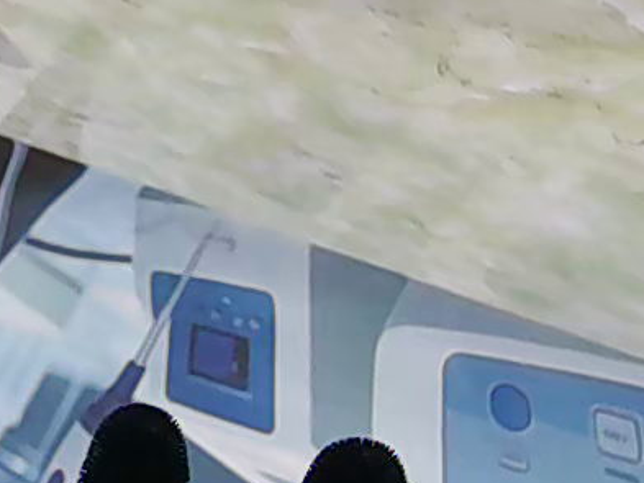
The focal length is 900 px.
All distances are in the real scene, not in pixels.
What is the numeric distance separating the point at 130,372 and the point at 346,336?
16.0 cm

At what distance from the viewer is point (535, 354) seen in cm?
61.4

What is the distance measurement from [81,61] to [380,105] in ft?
0.465

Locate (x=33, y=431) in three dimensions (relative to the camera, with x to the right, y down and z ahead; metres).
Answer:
(-0.219, 0.146, 0.659)

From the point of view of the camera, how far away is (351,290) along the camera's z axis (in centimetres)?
65.3

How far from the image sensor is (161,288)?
2.260 feet

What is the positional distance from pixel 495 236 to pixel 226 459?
0.303 m

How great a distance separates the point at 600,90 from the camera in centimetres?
26.7

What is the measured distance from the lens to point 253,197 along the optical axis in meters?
0.466

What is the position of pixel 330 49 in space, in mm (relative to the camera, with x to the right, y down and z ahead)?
(0, -60, 300)

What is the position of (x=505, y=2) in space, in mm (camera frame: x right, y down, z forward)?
(41, -58, 247)

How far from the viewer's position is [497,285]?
1.471 ft

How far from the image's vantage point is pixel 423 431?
0.603 meters

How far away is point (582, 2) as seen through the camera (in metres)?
0.238

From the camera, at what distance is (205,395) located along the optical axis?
643mm
